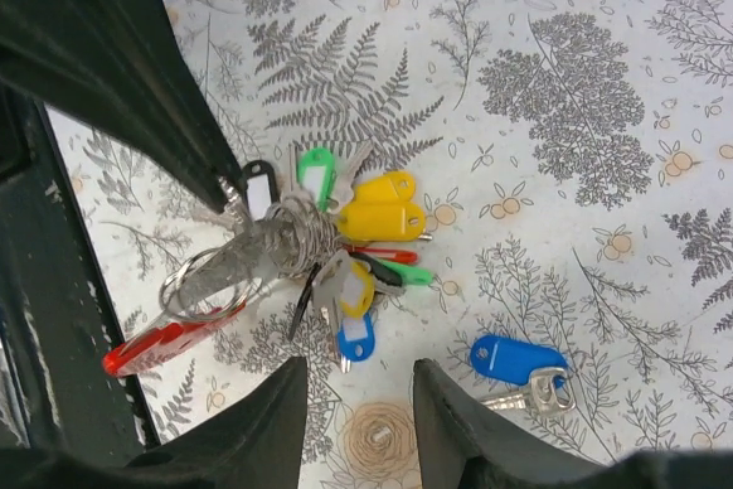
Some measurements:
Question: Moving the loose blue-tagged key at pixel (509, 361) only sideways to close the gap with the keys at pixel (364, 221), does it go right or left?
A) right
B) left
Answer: B) left

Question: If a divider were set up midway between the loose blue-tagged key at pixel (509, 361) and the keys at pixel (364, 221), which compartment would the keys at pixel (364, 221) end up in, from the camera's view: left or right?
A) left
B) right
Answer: A) left

